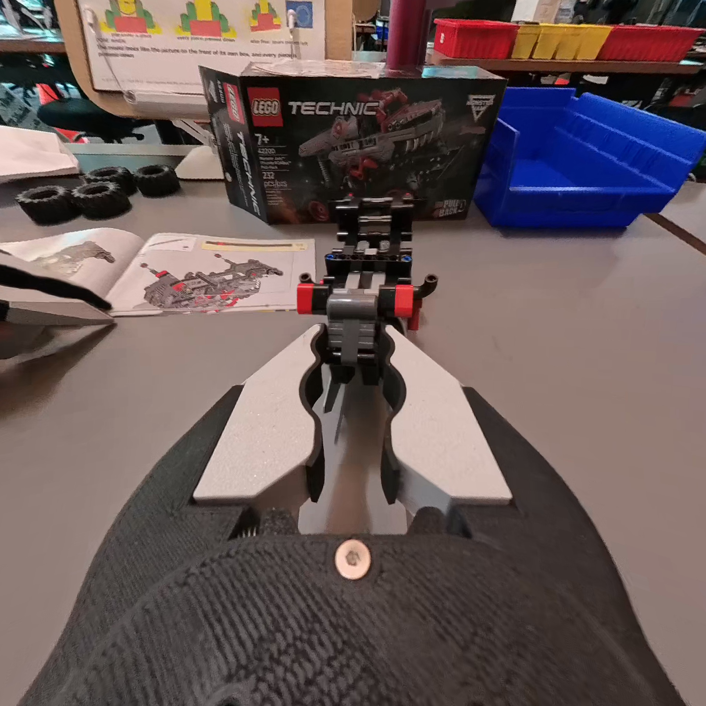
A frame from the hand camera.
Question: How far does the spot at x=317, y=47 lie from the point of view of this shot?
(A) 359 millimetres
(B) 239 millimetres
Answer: (A) 359 millimetres

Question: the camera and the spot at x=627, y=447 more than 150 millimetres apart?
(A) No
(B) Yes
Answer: (B) Yes

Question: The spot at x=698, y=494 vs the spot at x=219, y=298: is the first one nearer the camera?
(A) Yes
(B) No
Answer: (A) Yes

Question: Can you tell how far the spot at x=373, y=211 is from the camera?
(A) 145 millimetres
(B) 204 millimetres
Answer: (B) 204 millimetres

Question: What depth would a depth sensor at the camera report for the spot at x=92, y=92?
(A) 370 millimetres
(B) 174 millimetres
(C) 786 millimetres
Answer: (A) 370 millimetres

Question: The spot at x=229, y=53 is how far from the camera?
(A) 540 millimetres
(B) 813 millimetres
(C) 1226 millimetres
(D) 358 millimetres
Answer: (D) 358 millimetres

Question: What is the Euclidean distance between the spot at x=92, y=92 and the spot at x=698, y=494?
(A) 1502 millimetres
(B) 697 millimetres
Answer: (B) 697 millimetres

